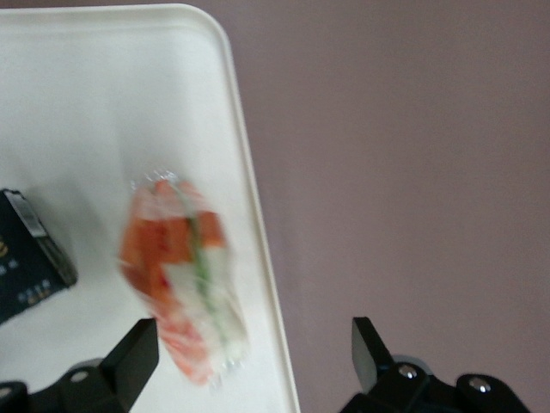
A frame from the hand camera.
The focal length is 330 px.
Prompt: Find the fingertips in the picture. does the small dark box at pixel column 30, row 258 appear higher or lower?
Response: Higher

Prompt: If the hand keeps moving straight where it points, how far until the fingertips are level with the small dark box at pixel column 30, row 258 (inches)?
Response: 1.8 in

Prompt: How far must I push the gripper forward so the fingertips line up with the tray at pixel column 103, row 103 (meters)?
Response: 0.098 m

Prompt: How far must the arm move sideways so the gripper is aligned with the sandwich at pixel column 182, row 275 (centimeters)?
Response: 5.5 cm to the left

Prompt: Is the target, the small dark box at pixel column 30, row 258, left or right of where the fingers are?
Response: Left

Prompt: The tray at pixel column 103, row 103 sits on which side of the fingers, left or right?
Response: Left

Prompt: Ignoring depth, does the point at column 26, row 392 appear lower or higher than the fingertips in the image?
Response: Lower

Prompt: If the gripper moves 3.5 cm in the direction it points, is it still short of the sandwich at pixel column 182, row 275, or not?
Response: Yes

